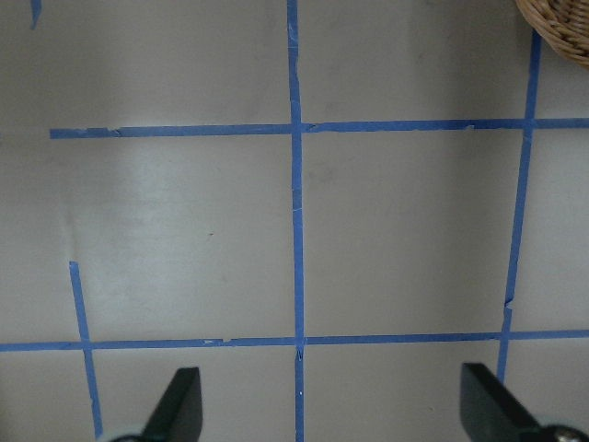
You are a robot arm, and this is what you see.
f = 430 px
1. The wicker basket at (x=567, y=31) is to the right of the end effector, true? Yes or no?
yes
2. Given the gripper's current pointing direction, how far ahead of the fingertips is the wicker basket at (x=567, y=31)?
198 mm
